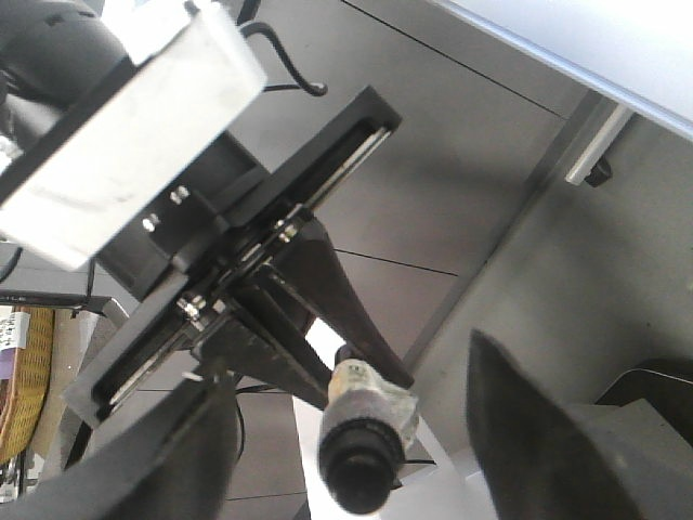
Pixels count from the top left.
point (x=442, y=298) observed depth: 126.3cm
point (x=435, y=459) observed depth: 58.3cm
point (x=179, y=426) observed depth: 8.4cm
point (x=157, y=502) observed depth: 7.3cm
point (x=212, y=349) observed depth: 19.1cm
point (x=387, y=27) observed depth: 82.0cm
